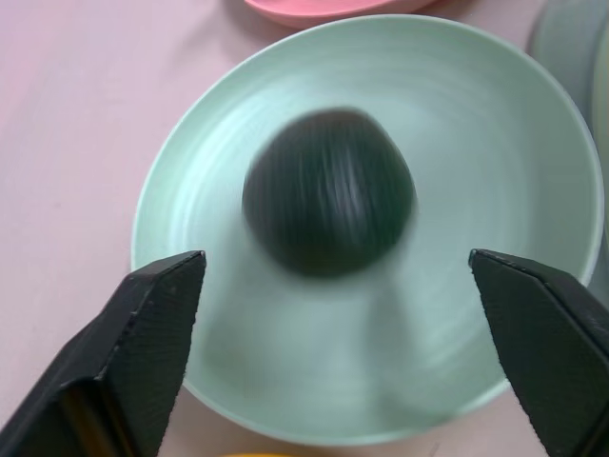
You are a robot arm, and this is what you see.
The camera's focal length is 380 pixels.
(1) i need the depth for the dark green avocado located at column 329, row 192
A rough figure will do.
Solution: 13 centimetres
(2) Verify: the spot at pixel column 390, row 20 has smaller depth from the camera than the spot at pixel column 444, row 201. Reply YES or NO.
Solution: NO
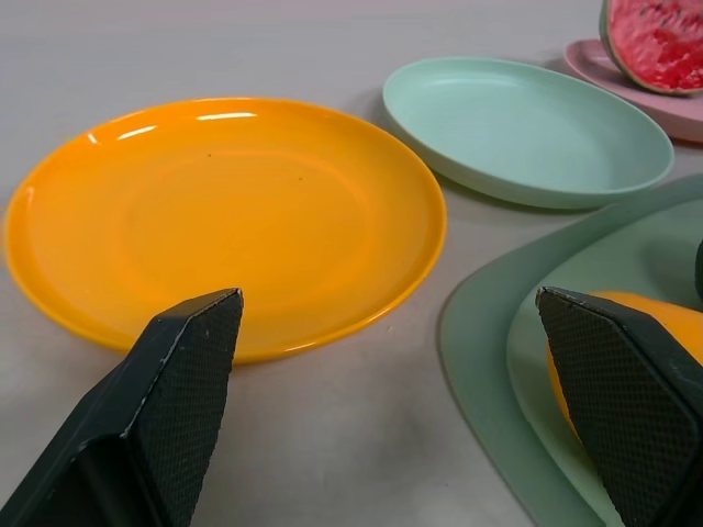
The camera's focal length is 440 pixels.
(3) i need the depth for the yellow plate located at column 225, row 219
A rough figure will do.
Solution: 21 centimetres
(4) Verify: the spot at pixel column 419, row 472 has smaller depth from the camera than the spot at pixel column 142, row 384. Reply YES or NO.
Solution: NO
